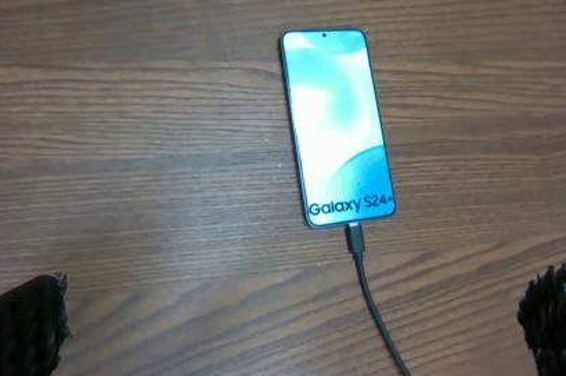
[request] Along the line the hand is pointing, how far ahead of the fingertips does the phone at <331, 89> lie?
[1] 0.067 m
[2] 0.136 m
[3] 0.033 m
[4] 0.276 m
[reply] 4
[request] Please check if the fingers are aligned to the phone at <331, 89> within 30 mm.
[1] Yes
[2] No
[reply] 2
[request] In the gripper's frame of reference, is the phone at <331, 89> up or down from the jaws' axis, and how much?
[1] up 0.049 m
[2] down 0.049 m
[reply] 2
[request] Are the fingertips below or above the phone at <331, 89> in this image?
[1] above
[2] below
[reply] 2
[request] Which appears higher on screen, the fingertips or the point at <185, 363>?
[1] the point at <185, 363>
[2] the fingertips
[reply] 2
